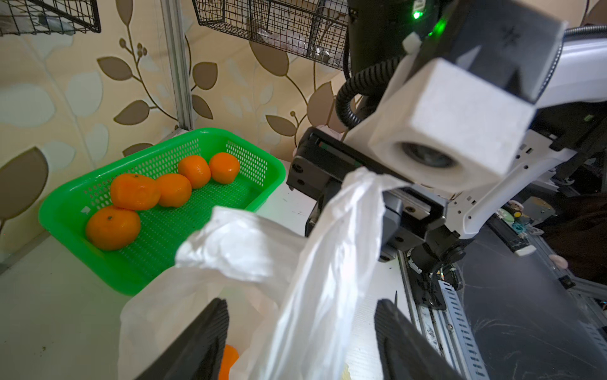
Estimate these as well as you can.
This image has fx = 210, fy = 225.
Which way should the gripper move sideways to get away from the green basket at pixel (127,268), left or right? right
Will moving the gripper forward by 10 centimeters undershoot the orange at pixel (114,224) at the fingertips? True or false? true
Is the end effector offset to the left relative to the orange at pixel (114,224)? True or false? false
